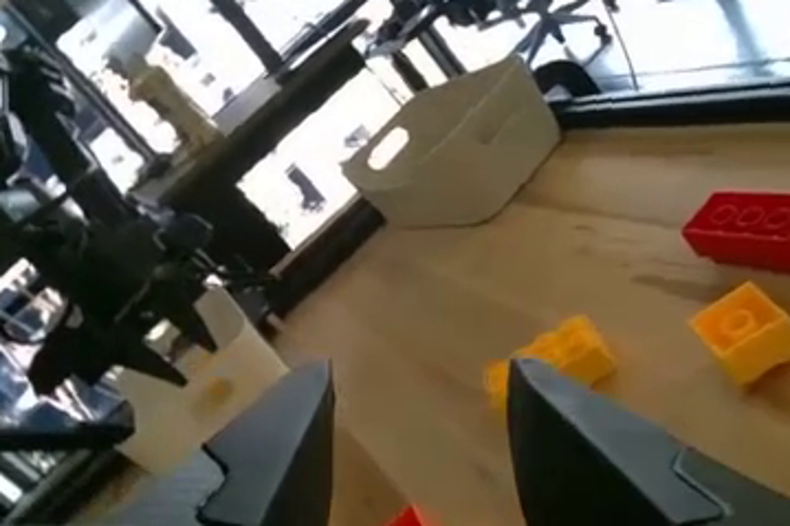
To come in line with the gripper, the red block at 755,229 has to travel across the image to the left.
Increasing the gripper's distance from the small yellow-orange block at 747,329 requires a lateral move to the left.
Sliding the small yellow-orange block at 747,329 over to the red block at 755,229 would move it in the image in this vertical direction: up.
